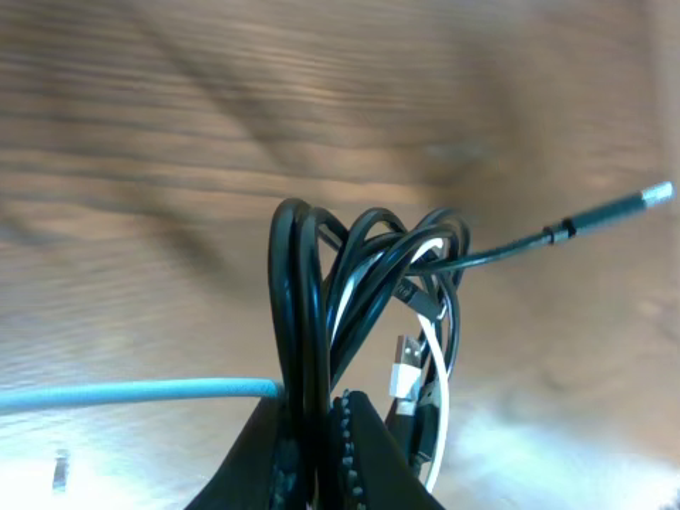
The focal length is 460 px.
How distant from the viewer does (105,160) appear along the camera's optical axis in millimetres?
237

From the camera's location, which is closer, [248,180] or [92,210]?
[92,210]

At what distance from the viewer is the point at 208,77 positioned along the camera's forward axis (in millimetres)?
274

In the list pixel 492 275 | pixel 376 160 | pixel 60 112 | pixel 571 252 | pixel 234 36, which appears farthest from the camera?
pixel 571 252

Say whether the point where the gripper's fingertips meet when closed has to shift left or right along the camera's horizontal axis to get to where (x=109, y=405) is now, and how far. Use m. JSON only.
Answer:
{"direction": "left", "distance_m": 0.115}

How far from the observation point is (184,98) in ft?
0.867

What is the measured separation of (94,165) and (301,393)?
0.201m

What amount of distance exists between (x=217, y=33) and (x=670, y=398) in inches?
30.73

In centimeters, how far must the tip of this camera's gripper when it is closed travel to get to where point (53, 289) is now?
18.5

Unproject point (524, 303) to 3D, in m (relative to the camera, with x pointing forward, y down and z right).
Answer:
(0.471, 0.049, 0.185)

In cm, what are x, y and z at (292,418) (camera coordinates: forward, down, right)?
(8.8, 3.2, -0.9)

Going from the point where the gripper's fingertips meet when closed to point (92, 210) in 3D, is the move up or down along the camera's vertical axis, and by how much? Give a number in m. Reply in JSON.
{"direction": "up", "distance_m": 0.057}

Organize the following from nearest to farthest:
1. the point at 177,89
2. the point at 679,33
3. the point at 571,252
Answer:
1. the point at 177,89
2. the point at 571,252
3. the point at 679,33

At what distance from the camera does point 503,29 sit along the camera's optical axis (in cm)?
46.8

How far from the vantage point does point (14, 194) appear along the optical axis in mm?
211

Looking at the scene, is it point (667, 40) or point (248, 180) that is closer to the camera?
point (248, 180)

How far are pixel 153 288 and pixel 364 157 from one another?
18.1cm

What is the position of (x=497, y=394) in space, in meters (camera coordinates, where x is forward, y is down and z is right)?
(0.437, 0.131, 0.147)

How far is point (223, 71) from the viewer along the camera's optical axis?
0.919 feet

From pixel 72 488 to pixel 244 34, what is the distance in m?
0.275

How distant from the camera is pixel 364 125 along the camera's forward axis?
0.349 m

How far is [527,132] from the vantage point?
19.20 inches

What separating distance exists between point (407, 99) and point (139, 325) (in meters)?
0.268

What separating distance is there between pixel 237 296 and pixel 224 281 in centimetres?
1.3

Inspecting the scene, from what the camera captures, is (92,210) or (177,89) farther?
(177,89)

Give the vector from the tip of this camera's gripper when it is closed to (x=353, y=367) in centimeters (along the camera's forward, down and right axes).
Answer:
(23.8, 4.7, 1.5)

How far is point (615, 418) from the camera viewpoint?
0.581 m
